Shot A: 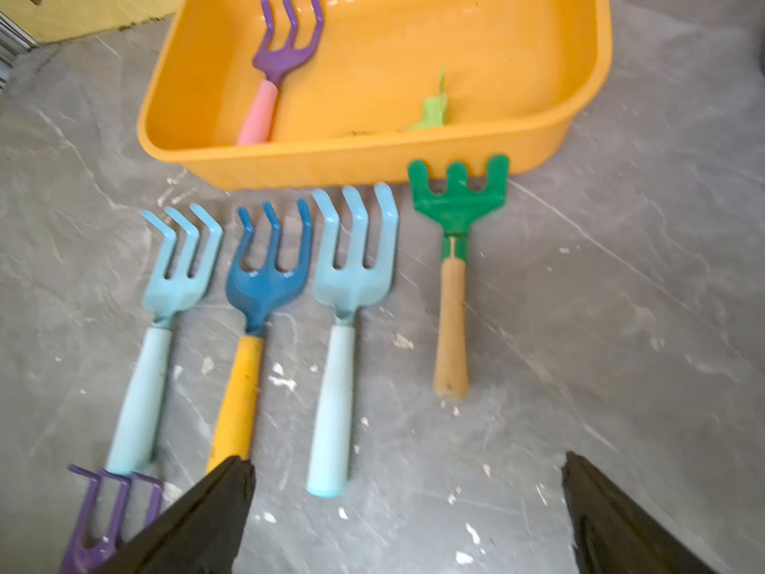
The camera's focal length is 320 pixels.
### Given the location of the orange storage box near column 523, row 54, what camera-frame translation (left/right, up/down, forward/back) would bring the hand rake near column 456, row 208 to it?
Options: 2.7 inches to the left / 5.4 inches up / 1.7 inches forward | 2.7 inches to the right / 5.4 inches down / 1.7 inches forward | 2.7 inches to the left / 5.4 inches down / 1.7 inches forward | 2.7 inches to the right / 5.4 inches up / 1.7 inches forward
2.7 inches to the right / 5.4 inches up / 1.7 inches forward

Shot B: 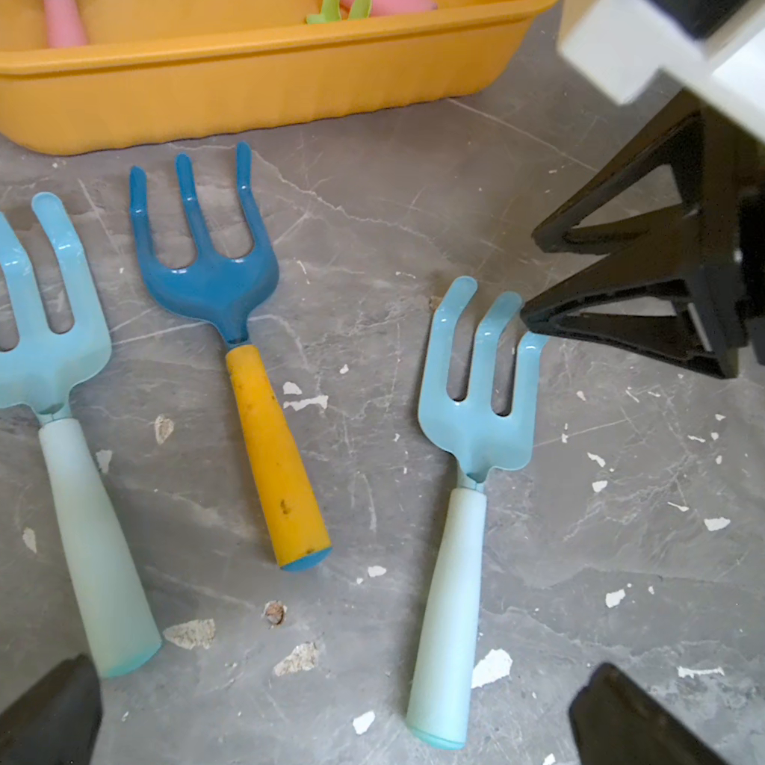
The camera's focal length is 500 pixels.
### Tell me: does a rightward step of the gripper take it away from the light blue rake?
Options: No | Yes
No

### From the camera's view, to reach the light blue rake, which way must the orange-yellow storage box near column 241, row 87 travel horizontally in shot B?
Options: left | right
right

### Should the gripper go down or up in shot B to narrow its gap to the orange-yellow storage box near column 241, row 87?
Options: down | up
up

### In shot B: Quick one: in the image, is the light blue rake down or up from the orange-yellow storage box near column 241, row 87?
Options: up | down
down

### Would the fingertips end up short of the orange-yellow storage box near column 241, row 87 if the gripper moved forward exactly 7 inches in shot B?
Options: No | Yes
Yes

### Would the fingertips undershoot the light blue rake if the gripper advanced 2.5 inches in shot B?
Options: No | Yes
Yes

